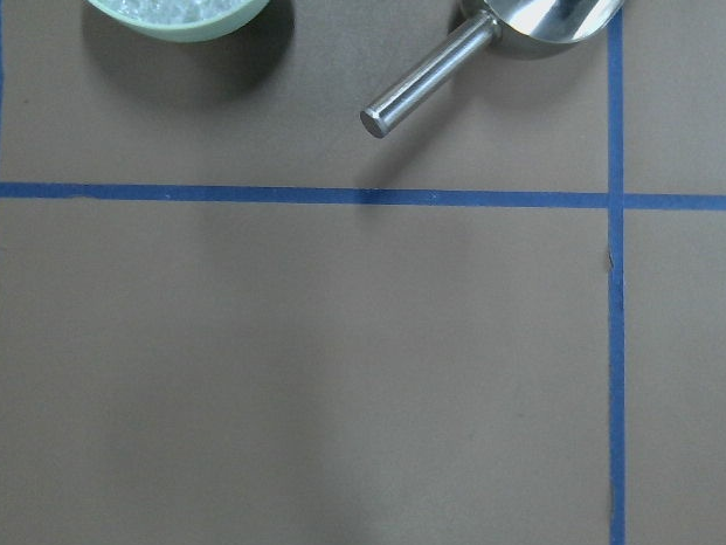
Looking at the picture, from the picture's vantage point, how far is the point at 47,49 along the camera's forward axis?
0.343 metres

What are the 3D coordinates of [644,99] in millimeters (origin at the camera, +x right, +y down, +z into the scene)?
(185, -114, 354)

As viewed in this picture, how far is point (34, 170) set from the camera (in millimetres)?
339

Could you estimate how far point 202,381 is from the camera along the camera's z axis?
33.7cm

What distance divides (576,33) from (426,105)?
0.315ft

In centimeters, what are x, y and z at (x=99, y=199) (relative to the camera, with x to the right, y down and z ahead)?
(-16.5, -4.6, 34.0)

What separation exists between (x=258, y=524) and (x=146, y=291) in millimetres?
160

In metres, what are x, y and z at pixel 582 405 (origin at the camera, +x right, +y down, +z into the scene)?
(0.140, 0.085, 0.344)

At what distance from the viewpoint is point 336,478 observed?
33.8 cm

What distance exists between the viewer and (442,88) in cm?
35.0

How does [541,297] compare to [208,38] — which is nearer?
[208,38]

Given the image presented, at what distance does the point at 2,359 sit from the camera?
0.334 metres

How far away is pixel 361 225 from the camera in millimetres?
345

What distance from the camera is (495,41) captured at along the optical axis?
31.7cm

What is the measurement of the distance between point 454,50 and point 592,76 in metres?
0.114

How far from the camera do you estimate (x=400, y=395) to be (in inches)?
13.43

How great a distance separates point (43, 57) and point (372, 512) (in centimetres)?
35.4

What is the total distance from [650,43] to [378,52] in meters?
0.181

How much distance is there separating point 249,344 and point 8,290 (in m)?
0.153

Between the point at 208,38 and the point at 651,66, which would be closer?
the point at 208,38
